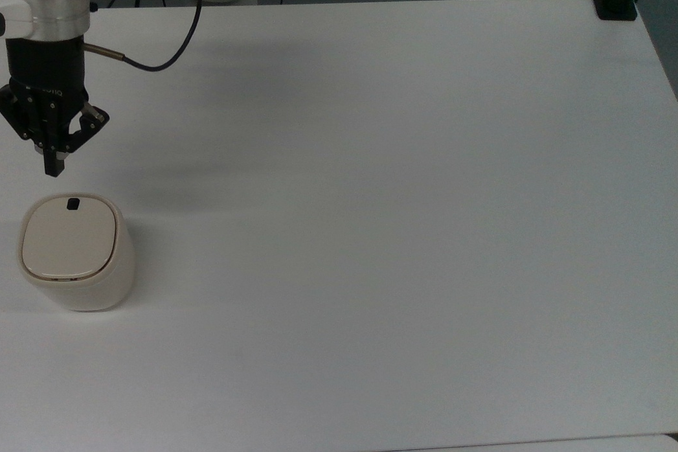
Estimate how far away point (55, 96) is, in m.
0.606
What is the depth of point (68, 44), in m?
0.566
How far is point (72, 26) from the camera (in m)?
0.544
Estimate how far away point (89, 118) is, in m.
0.622
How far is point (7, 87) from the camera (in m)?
0.621
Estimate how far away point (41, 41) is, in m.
0.567
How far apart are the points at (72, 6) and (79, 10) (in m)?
0.010
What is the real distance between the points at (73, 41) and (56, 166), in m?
0.153
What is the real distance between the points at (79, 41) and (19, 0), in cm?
7.8
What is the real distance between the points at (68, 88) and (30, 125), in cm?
7.7
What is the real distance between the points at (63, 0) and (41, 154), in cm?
20.3
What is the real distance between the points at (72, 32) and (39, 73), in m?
0.054
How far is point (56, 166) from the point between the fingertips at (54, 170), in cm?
1.8
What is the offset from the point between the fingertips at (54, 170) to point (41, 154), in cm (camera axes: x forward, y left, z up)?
-2.0, 0.8, 1.7
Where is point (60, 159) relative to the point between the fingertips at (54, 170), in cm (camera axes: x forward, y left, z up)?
-2.1, -1.4, 1.1
